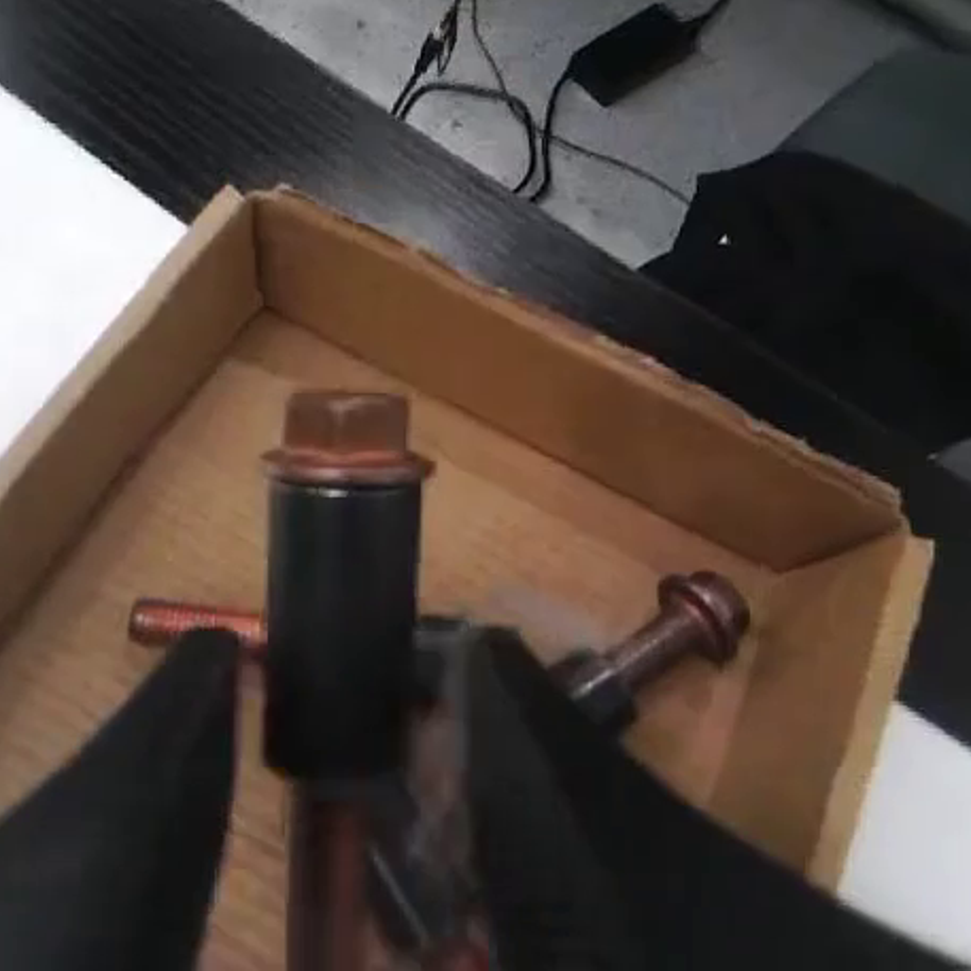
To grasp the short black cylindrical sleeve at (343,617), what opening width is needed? 1.6 cm
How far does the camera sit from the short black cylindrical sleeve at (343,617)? 10.6 cm
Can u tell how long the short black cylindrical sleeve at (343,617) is 3.0 cm
